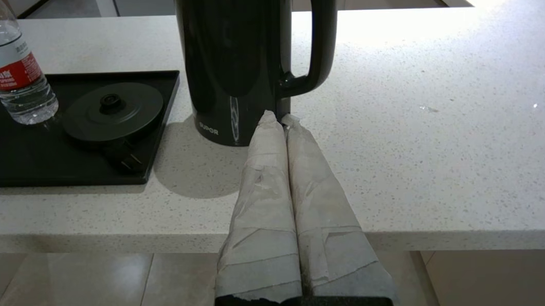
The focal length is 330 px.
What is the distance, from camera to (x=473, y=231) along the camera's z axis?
1.134 feet

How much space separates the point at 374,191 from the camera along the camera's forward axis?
0.378 metres

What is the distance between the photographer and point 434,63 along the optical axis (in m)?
0.577

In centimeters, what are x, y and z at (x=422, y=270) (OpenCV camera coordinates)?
(56.1, 44.1, 125.4)

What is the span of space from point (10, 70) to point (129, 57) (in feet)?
0.720

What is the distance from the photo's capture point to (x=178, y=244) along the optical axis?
347 millimetres

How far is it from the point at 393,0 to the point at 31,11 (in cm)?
344.9

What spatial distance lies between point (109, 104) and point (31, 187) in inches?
5.67

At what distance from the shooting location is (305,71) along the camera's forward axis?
57.1 centimetres

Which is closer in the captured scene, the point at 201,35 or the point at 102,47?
the point at 201,35

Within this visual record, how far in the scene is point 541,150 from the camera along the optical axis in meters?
0.425

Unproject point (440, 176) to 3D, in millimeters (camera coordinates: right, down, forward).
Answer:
(196, 28, 395)

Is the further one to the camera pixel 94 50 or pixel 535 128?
pixel 94 50

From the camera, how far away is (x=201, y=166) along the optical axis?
1.338 feet

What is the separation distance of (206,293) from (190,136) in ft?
2.976

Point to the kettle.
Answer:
(234, 53)

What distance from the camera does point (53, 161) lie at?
41.0 centimetres

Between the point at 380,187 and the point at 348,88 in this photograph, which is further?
the point at 348,88
